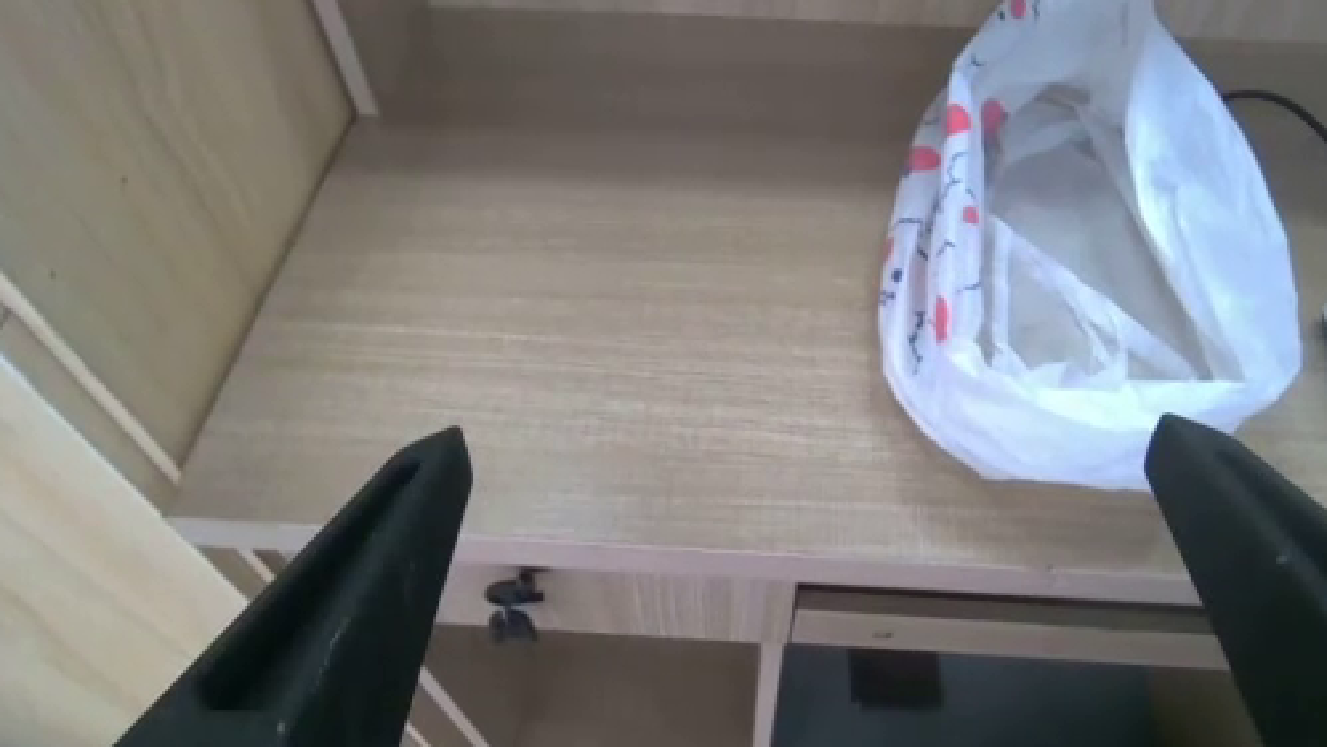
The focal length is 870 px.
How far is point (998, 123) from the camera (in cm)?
57.6
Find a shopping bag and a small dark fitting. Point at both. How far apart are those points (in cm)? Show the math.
Shopping bag: at (1073, 261), depth ≈ 51.9 cm
Small dark fitting: at (506, 604), depth ≈ 47.3 cm
Offset in the image plane ≈ 38.3 cm
Depth offset = 51.9 - 47.3 = 4.6 cm
Straight-line distance = sqrt(offset in the image plane^2 + depth offset^2) = sqrt(38.3^2 + 4.6^2) = 38.6 cm
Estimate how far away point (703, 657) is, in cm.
100.9
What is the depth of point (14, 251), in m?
0.34
